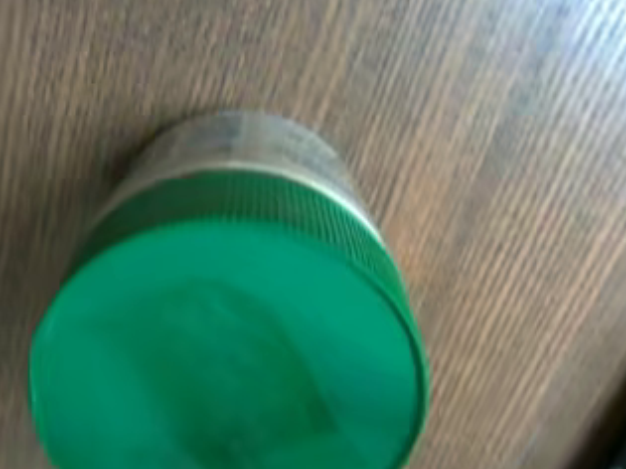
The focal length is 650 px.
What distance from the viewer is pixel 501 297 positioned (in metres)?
0.20

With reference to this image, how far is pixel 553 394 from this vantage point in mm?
209

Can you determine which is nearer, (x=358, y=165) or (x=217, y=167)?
(x=217, y=167)

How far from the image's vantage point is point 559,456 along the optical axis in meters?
0.22

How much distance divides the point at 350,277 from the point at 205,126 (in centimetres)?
6.8

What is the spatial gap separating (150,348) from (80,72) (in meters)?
0.09

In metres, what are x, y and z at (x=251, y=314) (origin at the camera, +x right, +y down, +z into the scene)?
(-0.010, 0.012, 0.098)

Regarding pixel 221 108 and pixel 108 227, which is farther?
pixel 221 108

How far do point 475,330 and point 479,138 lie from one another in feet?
0.20

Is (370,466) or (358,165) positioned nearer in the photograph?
(370,466)

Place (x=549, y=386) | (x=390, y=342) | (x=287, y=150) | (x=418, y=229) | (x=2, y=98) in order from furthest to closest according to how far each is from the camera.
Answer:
1. (x=549, y=386)
2. (x=418, y=229)
3. (x=2, y=98)
4. (x=287, y=150)
5. (x=390, y=342)

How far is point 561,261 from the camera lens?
0.19 m

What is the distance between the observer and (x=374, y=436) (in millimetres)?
108

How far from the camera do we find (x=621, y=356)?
206 millimetres

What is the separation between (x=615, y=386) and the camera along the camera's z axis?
0.21 metres

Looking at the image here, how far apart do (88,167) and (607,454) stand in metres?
0.19

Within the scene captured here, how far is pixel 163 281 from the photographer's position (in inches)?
3.75

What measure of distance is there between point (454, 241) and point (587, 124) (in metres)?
0.05

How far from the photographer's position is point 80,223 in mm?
177

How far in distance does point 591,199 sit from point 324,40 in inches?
3.42

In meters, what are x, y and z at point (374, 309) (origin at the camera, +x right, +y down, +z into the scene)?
(0.009, 0.012, 0.100)

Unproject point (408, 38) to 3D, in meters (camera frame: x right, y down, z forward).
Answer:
(0.024, -0.049, 0.167)

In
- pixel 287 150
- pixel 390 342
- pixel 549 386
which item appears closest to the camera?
pixel 390 342
